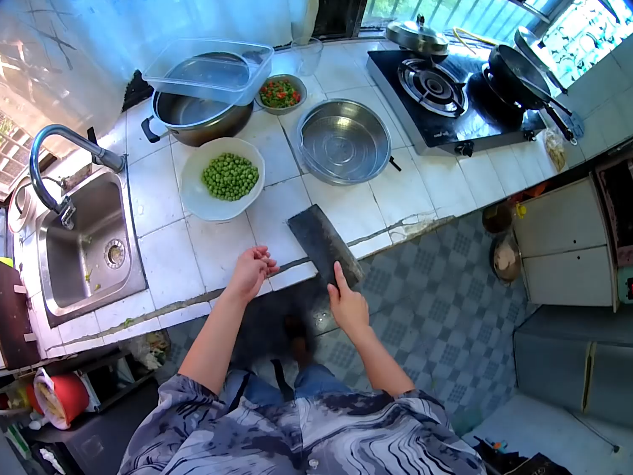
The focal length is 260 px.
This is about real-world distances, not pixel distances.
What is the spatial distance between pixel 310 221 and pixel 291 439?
44.7 cm

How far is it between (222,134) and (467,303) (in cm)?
156.5

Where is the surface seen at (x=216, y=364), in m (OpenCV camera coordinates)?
(-0.162, 0.203, 0.362)

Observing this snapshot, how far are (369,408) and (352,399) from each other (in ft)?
0.114

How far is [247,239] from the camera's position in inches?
23.28

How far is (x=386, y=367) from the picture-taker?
431 millimetres

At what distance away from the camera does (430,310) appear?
4.444 feet

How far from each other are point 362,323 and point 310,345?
822 mm

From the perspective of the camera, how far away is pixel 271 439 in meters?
0.253

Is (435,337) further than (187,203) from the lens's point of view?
Yes

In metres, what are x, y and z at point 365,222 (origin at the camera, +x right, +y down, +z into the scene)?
(0.117, -0.036, 0.615)

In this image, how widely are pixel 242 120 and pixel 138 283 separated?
0.476m

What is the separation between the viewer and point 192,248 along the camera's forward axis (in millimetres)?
567

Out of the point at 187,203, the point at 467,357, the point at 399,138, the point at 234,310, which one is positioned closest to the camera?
the point at 234,310

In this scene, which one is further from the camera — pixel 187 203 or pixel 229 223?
pixel 229 223

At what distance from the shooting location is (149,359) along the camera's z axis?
3.381ft

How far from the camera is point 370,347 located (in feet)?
1.524

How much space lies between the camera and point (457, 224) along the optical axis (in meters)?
1.505

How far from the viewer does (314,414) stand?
0.329 meters

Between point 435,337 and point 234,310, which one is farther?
point 435,337

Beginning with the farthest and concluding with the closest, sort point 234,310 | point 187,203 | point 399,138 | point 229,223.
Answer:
point 399,138 → point 229,223 → point 187,203 → point 234,310

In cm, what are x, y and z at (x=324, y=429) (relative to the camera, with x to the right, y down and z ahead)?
(1.3, 26.3, 28.7)

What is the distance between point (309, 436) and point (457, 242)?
1.513 meters
